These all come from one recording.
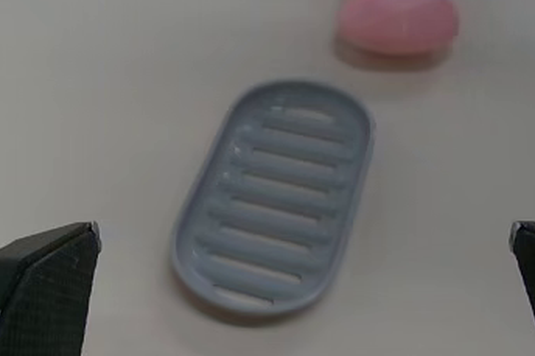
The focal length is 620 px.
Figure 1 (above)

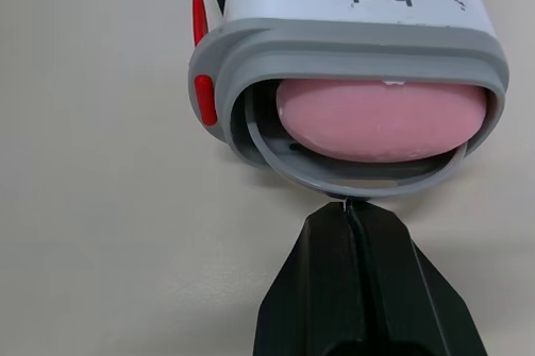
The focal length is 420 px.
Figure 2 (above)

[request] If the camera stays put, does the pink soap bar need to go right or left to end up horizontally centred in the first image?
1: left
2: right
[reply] 1
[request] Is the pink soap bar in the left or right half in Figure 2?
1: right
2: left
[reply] 1
